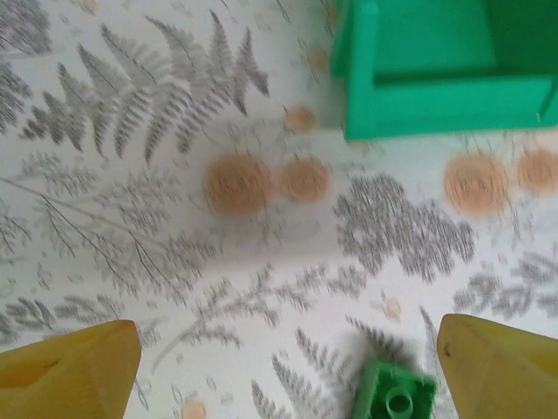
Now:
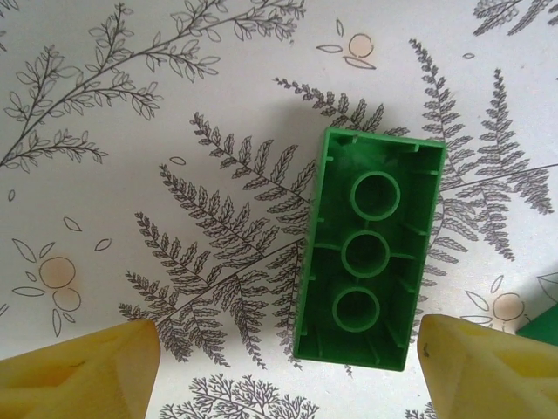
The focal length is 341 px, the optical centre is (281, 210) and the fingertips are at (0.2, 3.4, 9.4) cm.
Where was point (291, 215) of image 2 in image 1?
[344, 398]
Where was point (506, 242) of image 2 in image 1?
out of view
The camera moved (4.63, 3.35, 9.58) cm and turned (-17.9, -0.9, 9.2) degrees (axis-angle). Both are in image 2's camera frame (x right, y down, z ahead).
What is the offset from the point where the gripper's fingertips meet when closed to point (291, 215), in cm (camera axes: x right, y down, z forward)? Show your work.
In image 1: (344, 398)
Lens distortion: small
Corrected for the turn = (344, 398) rotated by (17.9, 0.9, -9.2) degrees = (361, 266)
Disparity in x = 361 - 291 = 70 px
Pixels from centre = 361 - 281 = 80 px
Depth = (focal length · move right - pixels from centre · move ahead) / disparity = (341 · 4.63 - 80 · 9.58) / 70 = (1578.83 - 766.4) / 70 = 812.43 / 70 = 11.6 cm
Right of the camera = (x - centre x) · depth / focal length = (291 - 281) · 11.6 / 341 = 0.3 cm
Down from the camera = (y - centre y) · depth / focal length = (215 - 210) · 11.6 / 341 = 0.2 cm
From the fingertips = (right, down, depth) - fingertips = (0.3, 0.2, 11.6) - (0.2, 3.4, 9.4) = (0.1, -3.2, 2.2) cm
Between the fingers? no
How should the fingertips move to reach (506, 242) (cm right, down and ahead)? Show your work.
In image 1: out of view, so can't triangulate
Depth ≈ 11.2 cm
Right of the camera = (x - centre x) · depth / focal length = (506 - 281) · 11.2 / 341 = 7.4 cm
Down from the camera = (y - centre y) · depth / focal length = (242 - 210) · 11.2 / 341 = 1.1 cm
From the fingertips = (right, down, depth) - fingertips = (7.4, 1.1, 11.2) - (0.2, 3.4, 9.4) = (7.2, -2.3, 1.8) cm
Between the fingers? no
